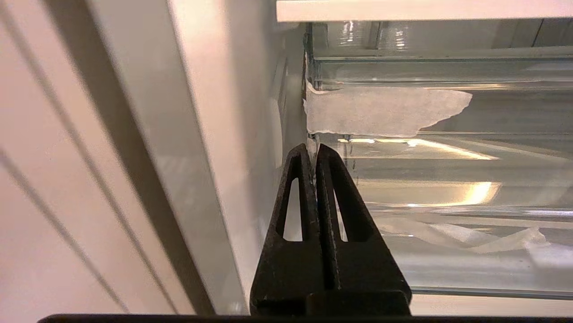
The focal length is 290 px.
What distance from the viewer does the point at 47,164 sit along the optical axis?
0.169 metres

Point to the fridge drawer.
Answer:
(447, 188)
